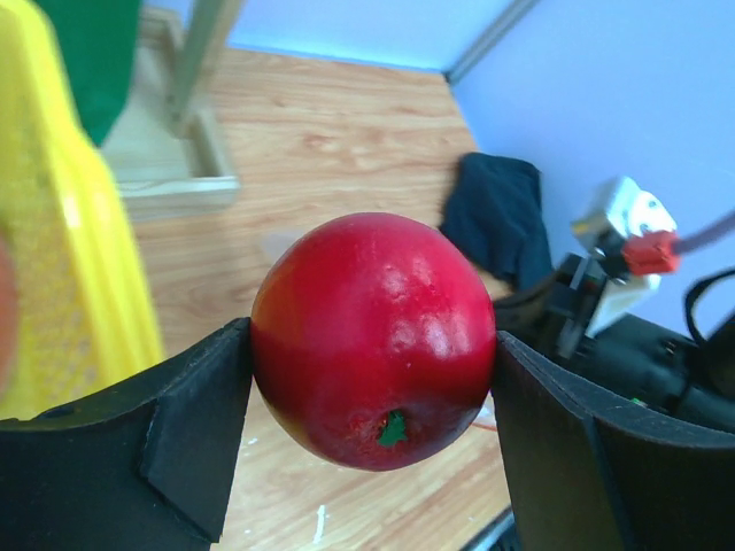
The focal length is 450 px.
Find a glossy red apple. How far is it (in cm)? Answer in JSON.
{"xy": [373, 326], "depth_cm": 11.2}
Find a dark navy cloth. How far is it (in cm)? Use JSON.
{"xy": [494, 223], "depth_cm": 69.8}
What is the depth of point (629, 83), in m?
0.70
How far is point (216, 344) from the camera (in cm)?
11.8
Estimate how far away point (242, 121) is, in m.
0.58
